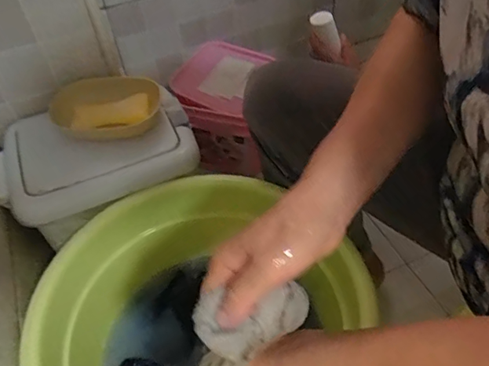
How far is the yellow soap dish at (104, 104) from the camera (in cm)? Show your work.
Edges: (48, 112), (160, 104)
Physical size ≈ 15.6 cm
Size in pixels = √((160 − 48)² + (112 − 104)²) = 112 px
Focal length ≈ 440 px
Distance from the camera = focal length × physical size ÷ size in pixels = 440 × 15.6 ÷ 112 = 61.3 cm
